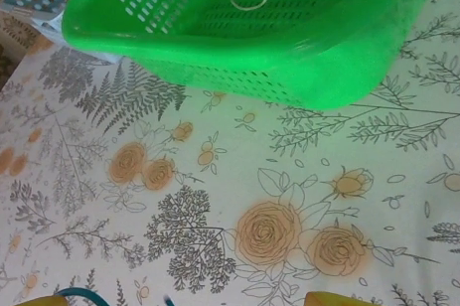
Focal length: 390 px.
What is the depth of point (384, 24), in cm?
18.1
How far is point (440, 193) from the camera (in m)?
0.186
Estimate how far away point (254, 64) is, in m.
0.165
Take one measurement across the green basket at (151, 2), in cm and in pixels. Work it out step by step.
Physical size ≈ 23.8 cm
Edge pixels: (64, 18), (414, 18)
Apparent size = 414 - 64 = 350 px
